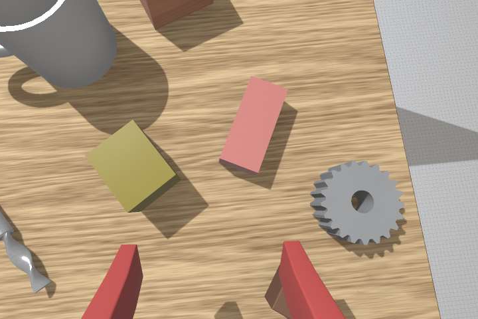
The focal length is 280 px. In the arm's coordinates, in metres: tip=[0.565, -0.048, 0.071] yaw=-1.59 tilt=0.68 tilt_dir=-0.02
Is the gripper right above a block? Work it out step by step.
Block: pixel (133, 168)
Going straight down, the gripper lands at: (210, 240)
Error right in the picture ≈ -0.049 m
Error up in the picture ≈ 0.050 m
Picture right, in the arm's axes = (cos(yaw), sin(yaw)) = (cos(-1.59), sin(-1.59)) = (-0.019, -1.000)
Picture up, in the arm's axes = (-sin(yaw), cos(yaw)) = (1.000, -0.019)
Move = error right × picture right + error up × picture up = -0.049 × (-0.019, -1.000) + 0.050 × (1.000, -0.019) = (0.051, 0.048) m
Goal = tip + move = (0.565, -0.048) + (0.051, 0.048) = (0.616, 0.000) m
Distance to move = √(0.051² + 0.048²) = 0.070 m
Lined up (within 0.02 m)? 0.070 ≥ 0.02, so no
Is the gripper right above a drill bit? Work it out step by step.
Drill bit: pixel (4, 233)
Going straight down, the gripper lands at: (210, 240)
Error right in the picture ≈ -0.145 m
Error up in the picture ≈ 0.009 m
Picture right, in the arm's axes = (cos(yaw), sin(yaw)) = (cos(-1.59), sin(-1.59)) = (-0.019, -1.000)
Picture up, in the arm's axes = (-sin(yaw), cos(yaw)) = (1.000, -0.019)
Move = error right × picture right + error up × picture up = -0.145 × (-0.019, -1.000) + 0.009 × (1.000, -0.019) = (0.012, 0.145) m
Goal = tip + move = (0.565, -0.048) + (0.012, 0.145) = (0.577, 0.097) m
Distance to move = √(0.012² + 0.145²) = 0.145 m
Lined up (within 0.02 m)? 0.145 ≥ 0.02, so no
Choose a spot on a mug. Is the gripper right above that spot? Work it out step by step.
Mug: pixel (41, 43)
Going straight down, the gripper lands at: (210, 240)
Error right in the picture ≈ -0.098 m
Error up in the picture ≈ 0.123 m
Picture right, in the arm's axes = (cos(yaw), sin(yaw)) = (cos(-1.59), sin(-1.59)) = (-0.019, -1.000)
Picture up, in the arm's axes = (-sin(yaw), cos(yaw)) = (1.000, -0.019)
Move = error right × picture right + error up × picture up = -0.098 × (-0.019, -1.000) + 0.123 × (1.000, -0.019) = (0.125, 0.096) m
Goal = tip + move = (0.565, -0.048) + (0.125, 0.096) = (0.690, 0.048) m
Distance to move = √(0.125² + 0.096²) = 0.158 m
Lined up (within 0.02 m)? 0.158 ≥ 0.02, so no
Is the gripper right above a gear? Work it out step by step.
Gear: pixel (368, 197)
Going straight down, the gripper lands at: (210, 240)
Error right in the picture ≈ 0.111 m
Error up in the picture ≈ 0.029 m
Picture right, in the arm's axes = (cos(yaw), sin(yaw)) = (cos(-1.59), sin(-1.59)) = (-0.019, -1.000)
Picture up, in the arm's axes = (-sin(yaw), cos(yaw)) = (1.000, -0.019)
Move = error right × picture right + error up × picture up = 0.111 × (-0.019, -1.000) + 0.029 × (1.000, -0.019) = (0.027, -0.112) m
Goal = tip + move = (0.565, -0.048) + (0.027, -0.112) = (0.592, -0.160) m
Distance to move = √(0.027² + (-0.112)²) = 0.115 m
Lined up (within 0.02 m)? 0.115 ≥ 0.02, so no
